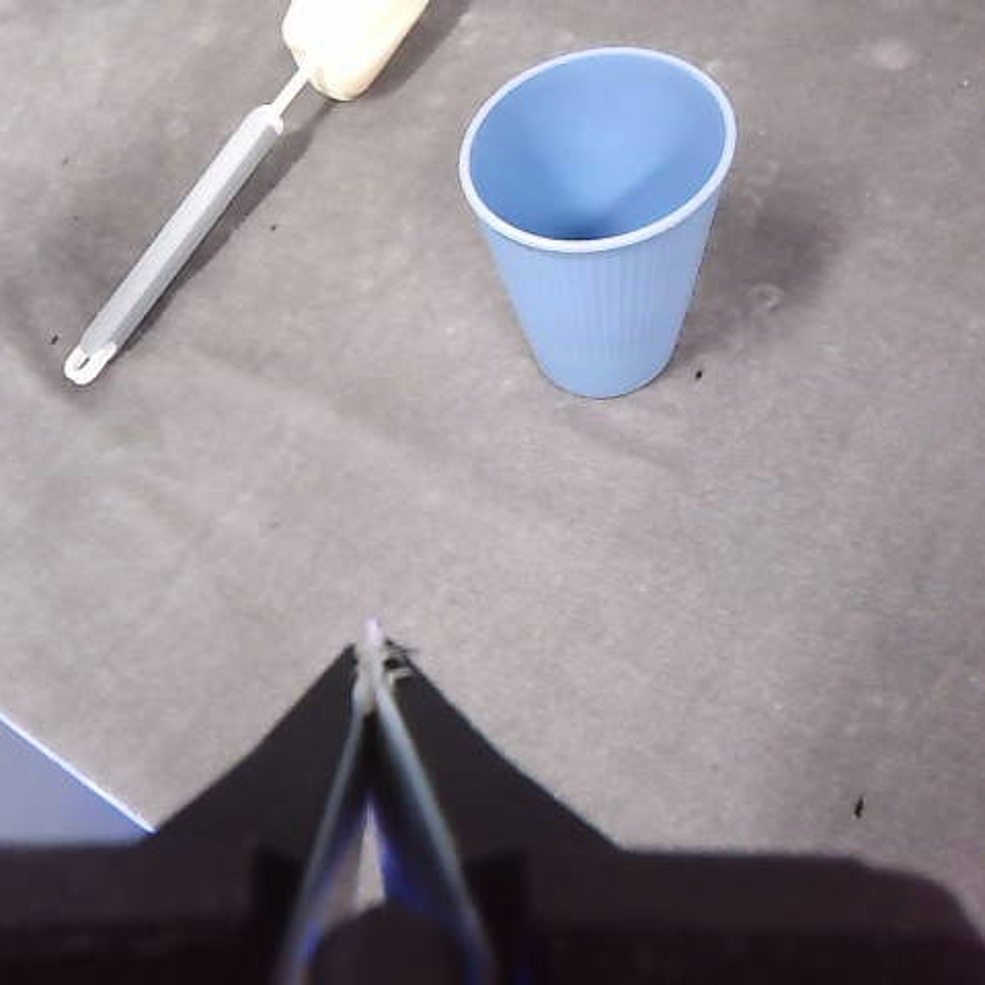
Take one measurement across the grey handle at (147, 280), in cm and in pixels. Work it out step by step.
Actual size: about 16.4 cm
Opposite edges: (72, 380), (274, 111)
Size in the image = sqrt((274 - 72)^2 + (380 - 111)^2) = 336 px
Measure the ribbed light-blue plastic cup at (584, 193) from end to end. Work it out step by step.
Actual size: about 10.8 cm
Opposite edges: (535, 357), (628, 50)
Size in the image = sqrt((628 - 535)^2 + (357 - 50)^2) = 321 px
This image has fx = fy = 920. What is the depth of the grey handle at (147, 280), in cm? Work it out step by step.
Distance from the camera = focal length * actual size / size in the image = 920 * 16.4 / 336 = 44.9 cm
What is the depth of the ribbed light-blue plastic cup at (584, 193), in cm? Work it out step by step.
Distance from the camera = focal length * actual size / size in the image = 920 * 10.8 / 321 = 31.0 cm
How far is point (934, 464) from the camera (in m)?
0.33
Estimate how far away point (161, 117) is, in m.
0.50
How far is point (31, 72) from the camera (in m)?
0.55
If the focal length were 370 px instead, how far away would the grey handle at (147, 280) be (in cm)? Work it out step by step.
Distance from the camera = focal length * actual size / size in the image = 370 * 16.4 / 336 = 18.1 cm
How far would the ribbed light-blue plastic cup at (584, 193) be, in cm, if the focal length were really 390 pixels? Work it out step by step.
Distance from the camera = focal length * actual size / size in the image = 390 * 10.8 / 321 = 13.1 cm
